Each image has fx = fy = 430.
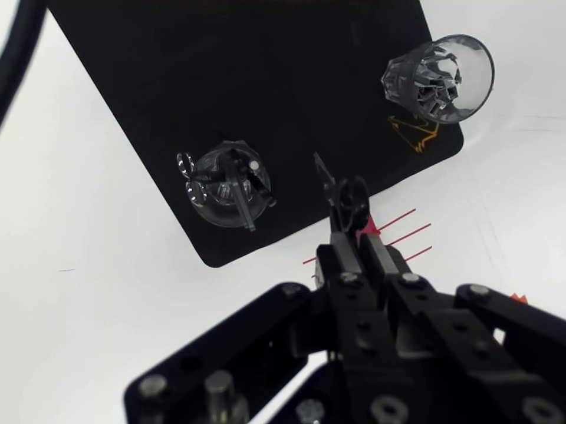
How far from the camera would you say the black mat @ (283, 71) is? It's roughly 0.496 meters from the lens.
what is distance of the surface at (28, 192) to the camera Maybe 0.524 meters.
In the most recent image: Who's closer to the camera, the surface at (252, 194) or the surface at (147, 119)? It's the surface at (252, 194).
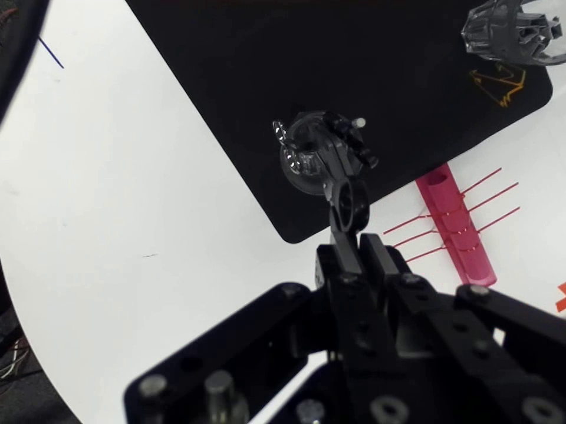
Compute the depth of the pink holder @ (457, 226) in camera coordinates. The camera is 0.541 meters from the pink holder @ (457, 226).
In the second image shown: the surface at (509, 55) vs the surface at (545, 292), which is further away The surface at (545, 292) is further.
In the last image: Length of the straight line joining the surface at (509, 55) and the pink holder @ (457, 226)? roughly 0.216 meters
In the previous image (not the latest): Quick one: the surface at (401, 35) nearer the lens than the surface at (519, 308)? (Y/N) N
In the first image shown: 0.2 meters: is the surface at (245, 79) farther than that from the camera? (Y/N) Y
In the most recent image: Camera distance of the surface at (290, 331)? Roughly 0.112 meters from the viewpoint.
